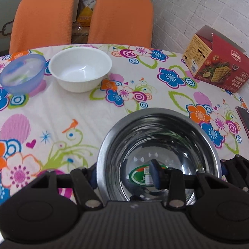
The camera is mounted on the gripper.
**Question:** What's the camera depth reading for the white bowl at (81, 69), in cm? Answer in JSON.
**Answer:** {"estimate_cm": 28.1}

**Question:** Tell me whether pixel (132, 128) is closer to the camera than the translucent blue bowl at (23, 74). Answer in JSON.
**Answer:** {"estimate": true}

**Question:** What is the depth value of the large steel bowl at (169, 134), in cm? Answer in JSON.
**Answer:** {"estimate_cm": 16.4}

**Question:** By what amount is pixel (176, 50) deeper than pixel (133, 203), in cm? Answer in JSON.
**Answer:** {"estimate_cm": 68.1}

**Question:** What's the depth of pixel (195, 12) in this frame, in cm? Answer in JSON.
**Answer:** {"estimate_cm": 52.3}

**Question:** Assess if the red cracker box at (219, 63) is at a larger distance from the camera than pixel (89, 160). Answer in JSON.
**Answer:** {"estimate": true}

**Question:** From the viewpoint of this shot, is pixel (164, 143) under 20 centimetres away? Answer in JSON.
**Answer:** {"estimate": true}

